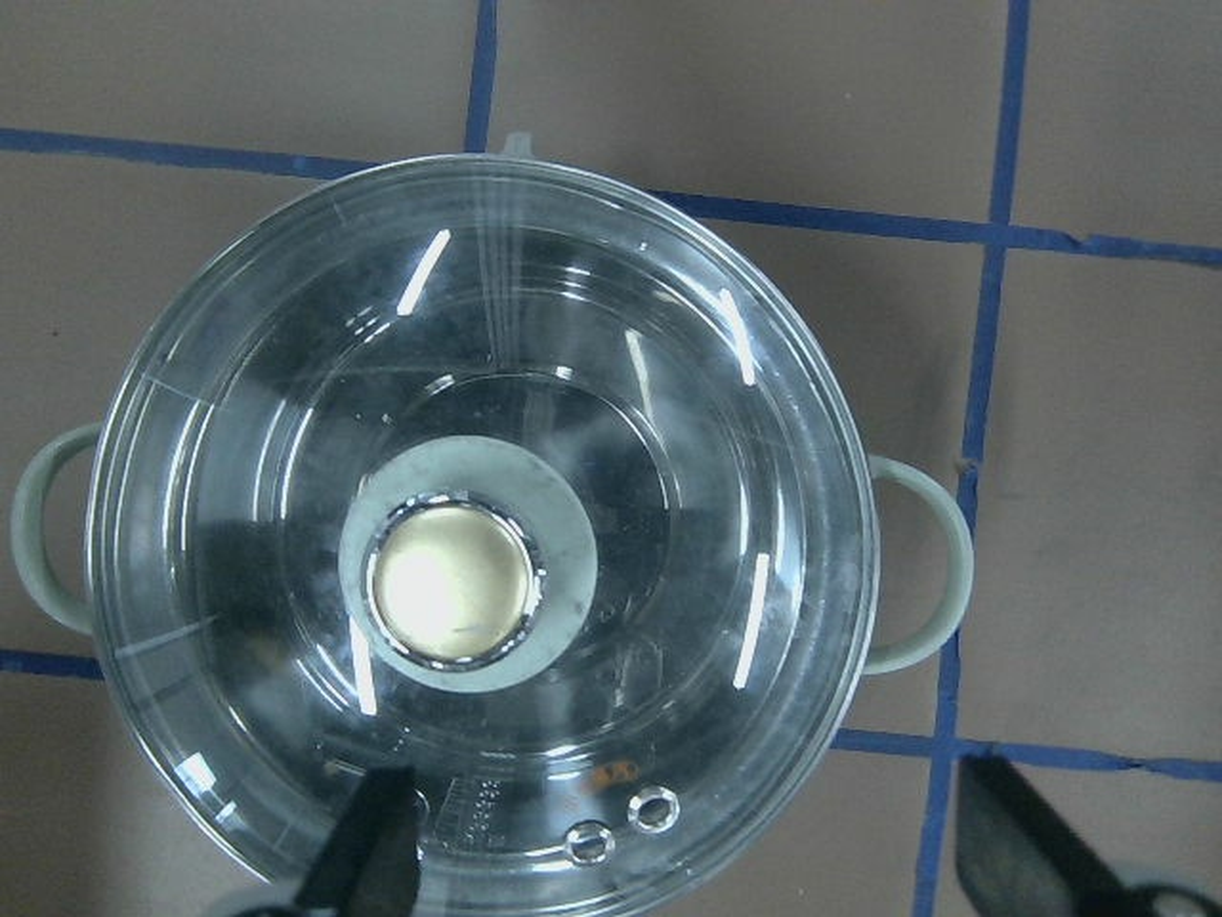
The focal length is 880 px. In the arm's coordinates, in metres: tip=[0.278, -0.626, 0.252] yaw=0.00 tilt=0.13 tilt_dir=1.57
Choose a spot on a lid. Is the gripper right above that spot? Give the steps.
Lid: at (482, 482)
Where the gripper would land: (643, 601)
Error right in the image: about -0.048 m
Error up in the image: about 0.055 m
Image right, in the arm's axes = (cos(yaw), sin(yaw)) = (cos(0.00), sin(0.00)) = (1.000, 0.000)
Image up, in the arm's axes = (-sin(yaw), cos(yaw)) = (0.000, 1.000)
Move = error right * image right + error up * image up = -0.048 * (1.000, 0.000) + 0.055 * (0.000, 1.000) = (-0.048, 0.055) m
Goal = tip + move = (0.278, -0.626) + (-0.048, 0.055) = (0.230, -0.571) m
Length of the move = sqrt((-0.048)^2 + 0.055^2) = 0.073 m
Lined up (within 0.02 m)? 0.073 >= 0.02, so no
